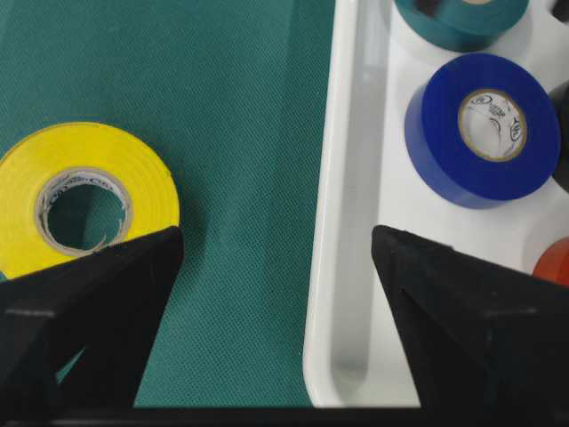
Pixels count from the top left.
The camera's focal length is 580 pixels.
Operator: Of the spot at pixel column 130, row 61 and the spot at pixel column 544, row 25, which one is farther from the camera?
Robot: the spot at pixel column 544, row 25
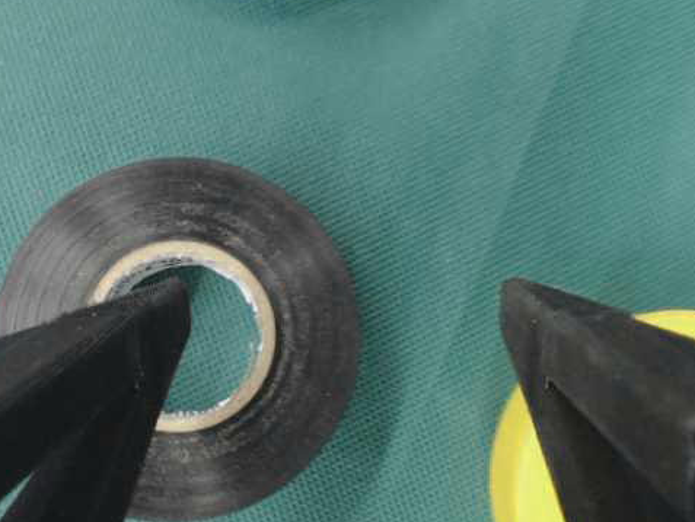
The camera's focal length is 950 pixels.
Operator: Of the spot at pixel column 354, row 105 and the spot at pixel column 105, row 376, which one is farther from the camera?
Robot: the spot at pixel column 354, row 105
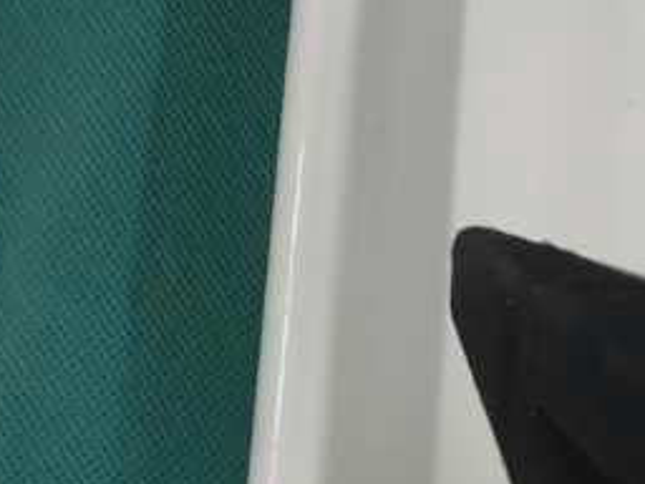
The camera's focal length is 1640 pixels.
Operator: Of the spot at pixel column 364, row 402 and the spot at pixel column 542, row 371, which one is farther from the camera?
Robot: the spot at pixel column 364, row 402
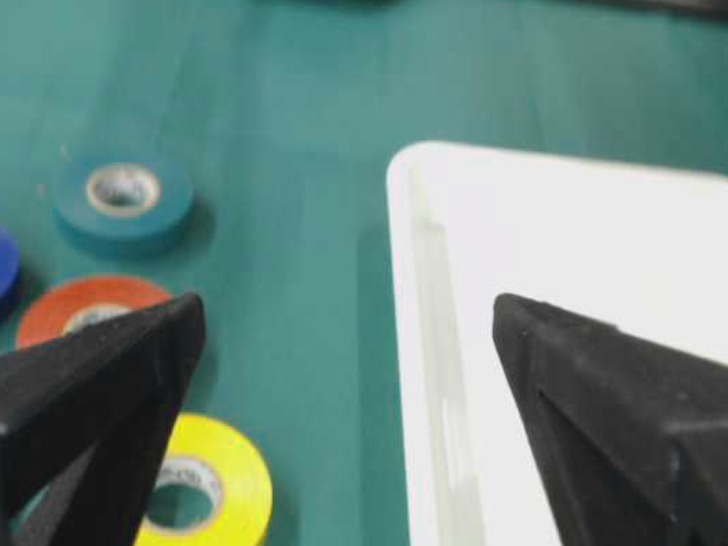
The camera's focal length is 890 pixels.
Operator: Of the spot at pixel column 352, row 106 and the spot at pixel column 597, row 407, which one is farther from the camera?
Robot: the spot at pixel column 352, row 106
